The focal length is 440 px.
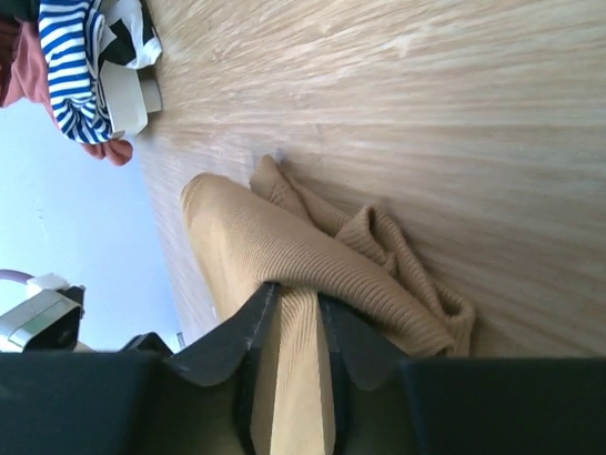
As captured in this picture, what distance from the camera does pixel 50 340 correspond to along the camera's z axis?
23.7 cm

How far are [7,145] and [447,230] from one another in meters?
0.766

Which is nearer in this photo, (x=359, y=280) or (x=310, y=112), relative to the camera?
(x=359, y=280)

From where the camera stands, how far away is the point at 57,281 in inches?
10.13

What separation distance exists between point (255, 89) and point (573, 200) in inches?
6.16

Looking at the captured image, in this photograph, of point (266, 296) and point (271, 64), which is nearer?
point (266, 296)

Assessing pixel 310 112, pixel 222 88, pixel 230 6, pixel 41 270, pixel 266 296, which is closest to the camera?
pixel 266 296

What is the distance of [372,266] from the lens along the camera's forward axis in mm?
126

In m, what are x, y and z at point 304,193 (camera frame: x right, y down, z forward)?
(0.001, -0.014, 0.177)

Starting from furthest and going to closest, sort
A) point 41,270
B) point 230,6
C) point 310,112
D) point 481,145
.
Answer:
point 41,270 → point 230,6 → point 310,112 → point 481,145

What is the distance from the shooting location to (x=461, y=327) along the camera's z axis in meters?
0.112

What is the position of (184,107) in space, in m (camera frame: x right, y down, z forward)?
(-0.091, -0.093, 0.338)

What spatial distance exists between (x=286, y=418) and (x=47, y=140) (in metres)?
0.708

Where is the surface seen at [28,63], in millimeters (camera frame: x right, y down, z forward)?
(-232, -138, 367)

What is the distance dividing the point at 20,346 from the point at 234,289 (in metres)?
0.134

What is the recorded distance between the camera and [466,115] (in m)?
0.101

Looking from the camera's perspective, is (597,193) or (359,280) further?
(359,280)

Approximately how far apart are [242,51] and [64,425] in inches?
8.03

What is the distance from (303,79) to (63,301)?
187 millimetres

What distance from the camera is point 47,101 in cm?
37.5

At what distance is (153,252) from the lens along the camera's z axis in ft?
2.667

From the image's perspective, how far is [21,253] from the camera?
2.353 ft

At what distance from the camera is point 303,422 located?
157 mm
